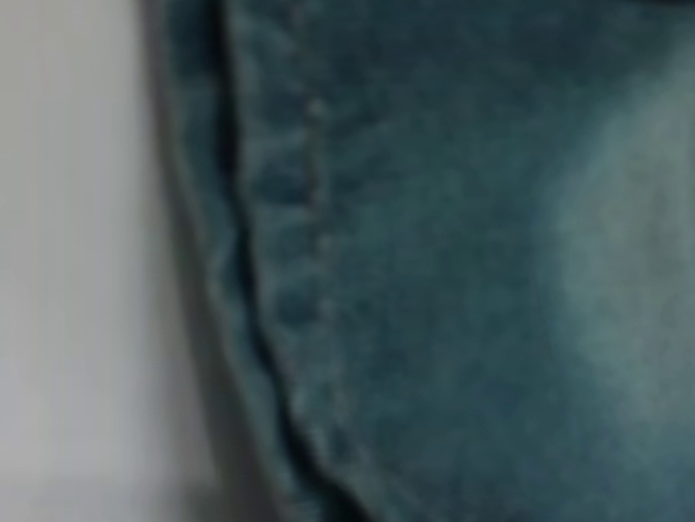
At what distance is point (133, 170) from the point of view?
0.16 m

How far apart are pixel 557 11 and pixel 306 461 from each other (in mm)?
102

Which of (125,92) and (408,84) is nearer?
(125,92)

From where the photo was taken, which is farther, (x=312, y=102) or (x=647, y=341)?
(x=647, y=341)

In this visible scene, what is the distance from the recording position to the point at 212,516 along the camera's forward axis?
0.17m

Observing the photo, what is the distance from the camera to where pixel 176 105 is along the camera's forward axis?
167 mm

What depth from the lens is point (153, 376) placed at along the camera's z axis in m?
0.17

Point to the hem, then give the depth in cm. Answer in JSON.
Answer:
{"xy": [272, 215], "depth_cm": 17.6}

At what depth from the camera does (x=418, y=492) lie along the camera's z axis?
0.20 m

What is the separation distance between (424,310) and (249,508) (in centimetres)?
4.3

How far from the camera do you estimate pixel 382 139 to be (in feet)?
0.63

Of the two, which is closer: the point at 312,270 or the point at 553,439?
the point at 312,270

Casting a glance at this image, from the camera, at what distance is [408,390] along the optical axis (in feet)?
0.65

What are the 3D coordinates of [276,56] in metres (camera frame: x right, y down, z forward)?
(-0.010, -0.029, 0.174)

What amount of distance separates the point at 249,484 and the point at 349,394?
0.064 feet

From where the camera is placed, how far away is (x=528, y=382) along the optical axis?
0.732 ft

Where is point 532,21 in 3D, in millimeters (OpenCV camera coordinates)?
(34, -44, 226)

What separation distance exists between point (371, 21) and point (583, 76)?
66 mm
